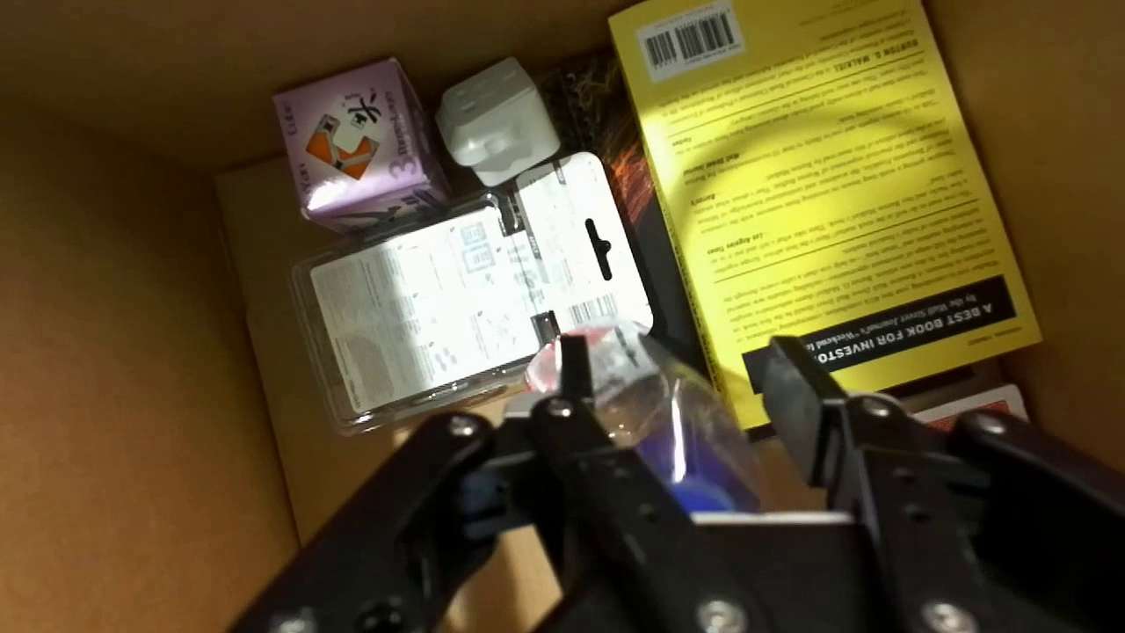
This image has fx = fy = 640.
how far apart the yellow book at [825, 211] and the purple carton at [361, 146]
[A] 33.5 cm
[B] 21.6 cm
[B] 21.6 cm
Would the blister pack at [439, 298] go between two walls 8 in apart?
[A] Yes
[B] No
[A] Yes
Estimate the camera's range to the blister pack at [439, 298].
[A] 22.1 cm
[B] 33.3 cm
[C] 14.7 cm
[B] 33.3 cm
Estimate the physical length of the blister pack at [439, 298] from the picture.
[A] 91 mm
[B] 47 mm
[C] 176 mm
[C] 176 mm
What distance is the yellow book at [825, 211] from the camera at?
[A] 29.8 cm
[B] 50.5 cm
[A] 29.8 cm
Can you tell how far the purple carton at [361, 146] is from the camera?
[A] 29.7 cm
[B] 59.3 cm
[A] 29.7 cm
